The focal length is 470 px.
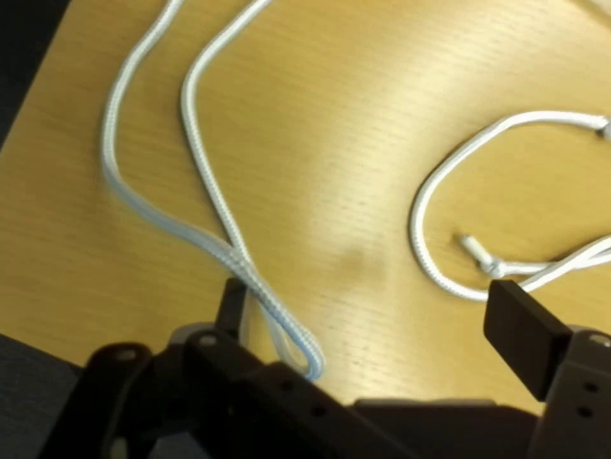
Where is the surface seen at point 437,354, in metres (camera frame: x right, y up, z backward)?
(0.073, -0.069, -0.262)

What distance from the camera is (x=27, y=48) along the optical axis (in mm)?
1147

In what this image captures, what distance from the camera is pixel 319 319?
252 mm

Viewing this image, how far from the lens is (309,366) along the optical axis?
0.246 meters

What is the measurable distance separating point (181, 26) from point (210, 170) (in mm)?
75

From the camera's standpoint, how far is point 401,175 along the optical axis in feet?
0.835

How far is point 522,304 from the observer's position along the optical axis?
0.143 m

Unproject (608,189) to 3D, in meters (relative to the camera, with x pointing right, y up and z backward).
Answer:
(0.169, 0.022, -0.270)

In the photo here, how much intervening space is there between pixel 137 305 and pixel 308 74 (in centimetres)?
15.0

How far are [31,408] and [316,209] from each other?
1.326m

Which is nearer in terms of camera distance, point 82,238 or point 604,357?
point 604,357

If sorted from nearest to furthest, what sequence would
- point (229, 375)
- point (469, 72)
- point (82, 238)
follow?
1. point (229, 375)
2. point (82, 238)
3. point (469, 72)

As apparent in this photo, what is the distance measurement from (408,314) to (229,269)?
3.98 inches

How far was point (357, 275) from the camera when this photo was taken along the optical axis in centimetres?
25.4

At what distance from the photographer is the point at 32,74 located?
1.154 m

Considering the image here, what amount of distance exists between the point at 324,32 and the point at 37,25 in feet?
3.945

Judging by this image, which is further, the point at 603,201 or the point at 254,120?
the point at 603,201

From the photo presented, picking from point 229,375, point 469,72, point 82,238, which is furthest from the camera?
point 469,72

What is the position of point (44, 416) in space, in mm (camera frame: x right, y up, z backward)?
(-708, -508, -1233)

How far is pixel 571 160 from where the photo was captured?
0.267 meters

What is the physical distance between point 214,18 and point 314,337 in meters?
0.175

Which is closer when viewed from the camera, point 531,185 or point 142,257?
point 142,257

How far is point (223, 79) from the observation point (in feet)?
0.790
